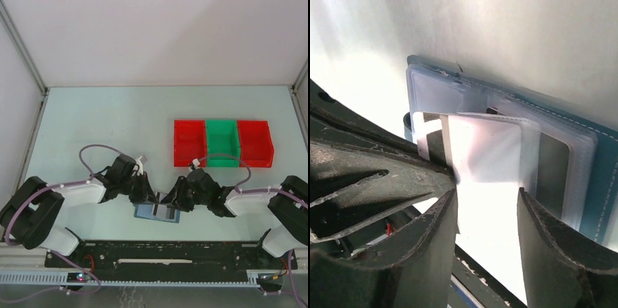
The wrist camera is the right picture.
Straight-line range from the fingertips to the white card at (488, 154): 0.022 m.
